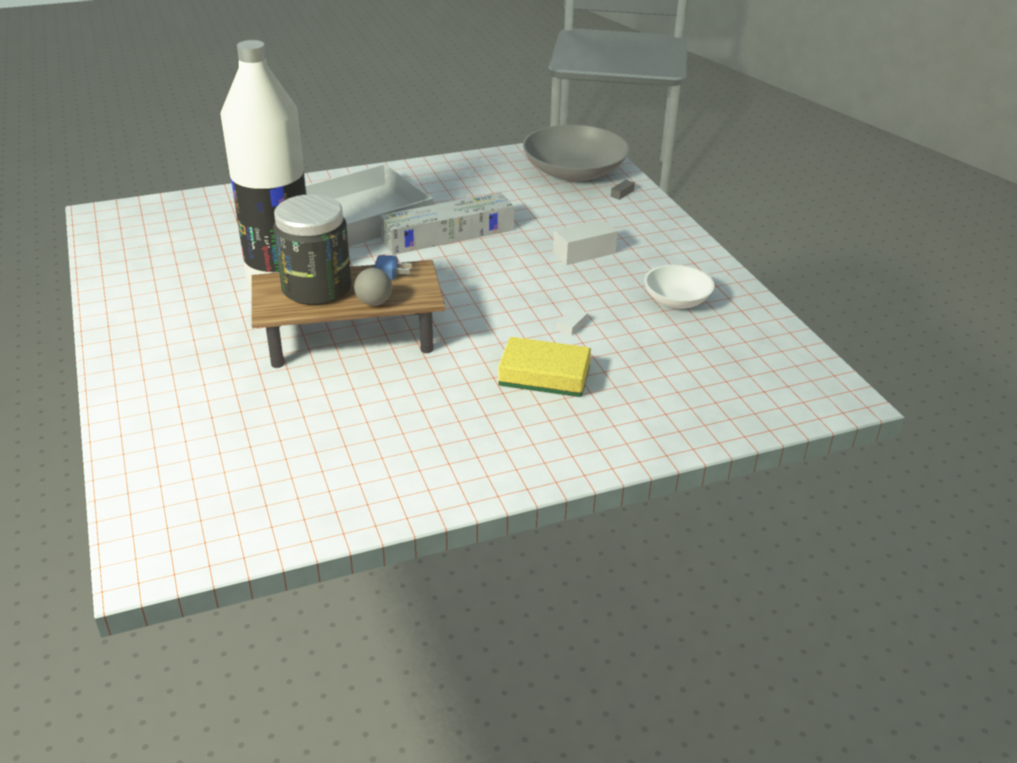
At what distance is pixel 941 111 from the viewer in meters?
3.900

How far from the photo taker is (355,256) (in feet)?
4.654

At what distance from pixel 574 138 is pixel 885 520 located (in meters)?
1.228

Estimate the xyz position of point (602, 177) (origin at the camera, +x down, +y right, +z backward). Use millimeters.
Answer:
(-317, 146, -1627)

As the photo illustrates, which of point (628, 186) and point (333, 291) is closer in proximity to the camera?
point (333, 291)

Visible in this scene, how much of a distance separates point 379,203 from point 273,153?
0.333 meters

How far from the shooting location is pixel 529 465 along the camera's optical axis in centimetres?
108.2

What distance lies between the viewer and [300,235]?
44.82 inches

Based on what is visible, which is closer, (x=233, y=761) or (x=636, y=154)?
(x=233, y=761)

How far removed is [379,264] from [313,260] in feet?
0.324

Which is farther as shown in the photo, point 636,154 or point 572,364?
point 636,154

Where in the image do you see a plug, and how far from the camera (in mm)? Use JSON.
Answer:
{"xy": [391, 265], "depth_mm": 1229}

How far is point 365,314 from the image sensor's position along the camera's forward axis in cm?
118.6

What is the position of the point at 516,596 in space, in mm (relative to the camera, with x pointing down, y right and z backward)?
(445, 17, -2162)

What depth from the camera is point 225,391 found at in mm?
1174

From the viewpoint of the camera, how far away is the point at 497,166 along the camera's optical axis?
165.2 centimetres

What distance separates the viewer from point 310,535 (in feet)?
3.268

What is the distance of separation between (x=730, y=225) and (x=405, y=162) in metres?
2.036

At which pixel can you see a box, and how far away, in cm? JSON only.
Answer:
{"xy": [447, 223], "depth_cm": 143.1}
